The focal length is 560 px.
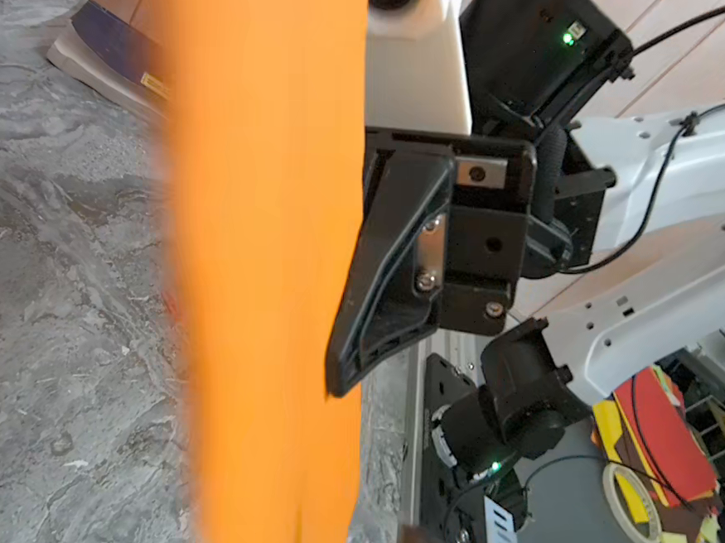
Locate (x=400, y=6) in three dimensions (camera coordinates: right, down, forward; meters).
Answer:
(0.011, -0.071, 0.156)

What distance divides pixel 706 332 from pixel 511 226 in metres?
0.309

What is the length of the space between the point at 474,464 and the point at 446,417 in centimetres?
4.5

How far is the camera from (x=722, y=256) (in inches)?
16.26

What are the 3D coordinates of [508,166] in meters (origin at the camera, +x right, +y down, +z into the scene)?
(0.051, -0.035, 0.197)

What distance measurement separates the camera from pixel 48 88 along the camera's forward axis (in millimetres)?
461

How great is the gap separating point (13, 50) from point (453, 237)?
45.2 centimetres

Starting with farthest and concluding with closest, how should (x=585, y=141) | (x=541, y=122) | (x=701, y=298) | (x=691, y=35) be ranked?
1. (x=691, y=35)
2. (x=701, y=298)
3. (x=585, y=141)
4. (x=541, y=122)

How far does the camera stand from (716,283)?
0.411 metres

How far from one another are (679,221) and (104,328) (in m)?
0.365

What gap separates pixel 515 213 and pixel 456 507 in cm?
36.7

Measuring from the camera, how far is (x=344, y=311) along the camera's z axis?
156mm

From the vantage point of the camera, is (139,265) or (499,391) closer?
(139,265)

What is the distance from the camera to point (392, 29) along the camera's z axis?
161 mm

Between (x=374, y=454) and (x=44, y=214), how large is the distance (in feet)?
1.022

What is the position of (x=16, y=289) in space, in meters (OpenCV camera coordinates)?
(-0.219, 0.010, 0.348)

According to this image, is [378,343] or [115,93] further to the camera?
[115,93]

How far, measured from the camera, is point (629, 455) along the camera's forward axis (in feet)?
2.536

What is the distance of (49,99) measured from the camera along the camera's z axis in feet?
1.492

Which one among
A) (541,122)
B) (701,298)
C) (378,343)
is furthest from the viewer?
(701,298)

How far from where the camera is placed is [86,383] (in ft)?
1.137

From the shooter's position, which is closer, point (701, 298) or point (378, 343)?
point (378, 343)

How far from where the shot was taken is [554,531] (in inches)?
23.12
